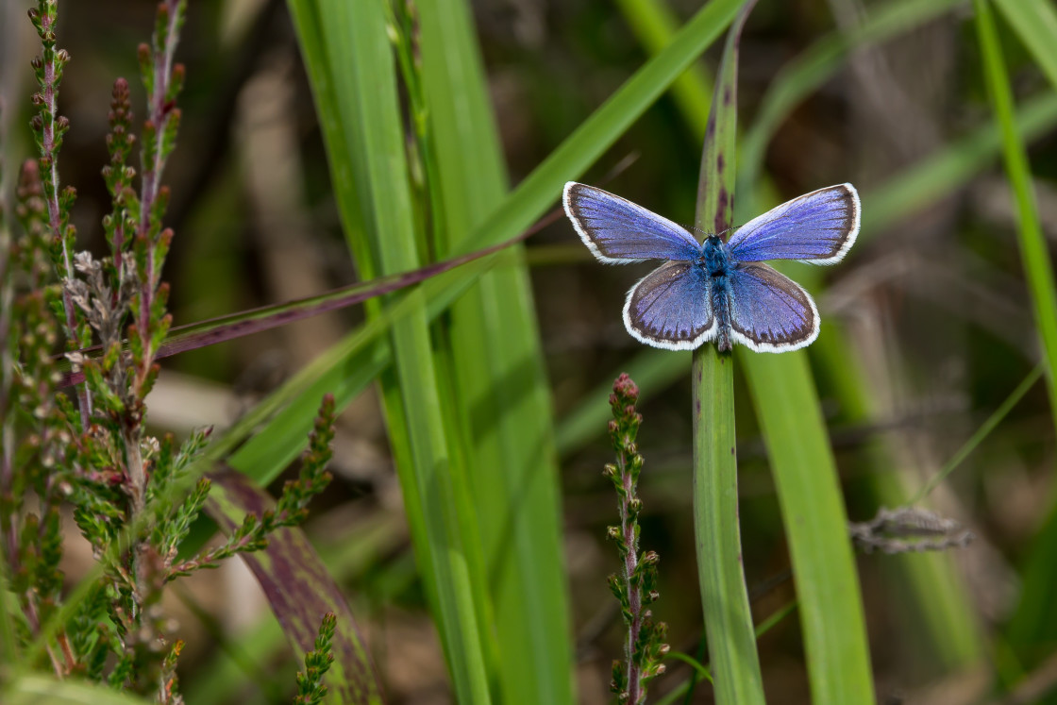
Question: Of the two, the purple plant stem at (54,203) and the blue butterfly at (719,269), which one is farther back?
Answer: blue butterfly

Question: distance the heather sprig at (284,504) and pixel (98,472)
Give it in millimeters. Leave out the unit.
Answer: 15

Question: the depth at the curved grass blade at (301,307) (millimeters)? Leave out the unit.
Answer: 99

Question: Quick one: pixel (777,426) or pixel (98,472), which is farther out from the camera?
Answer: pixel (777,426)

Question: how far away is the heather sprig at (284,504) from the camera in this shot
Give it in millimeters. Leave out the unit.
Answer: 87

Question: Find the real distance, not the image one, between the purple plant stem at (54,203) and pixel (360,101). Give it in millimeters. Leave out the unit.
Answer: 32

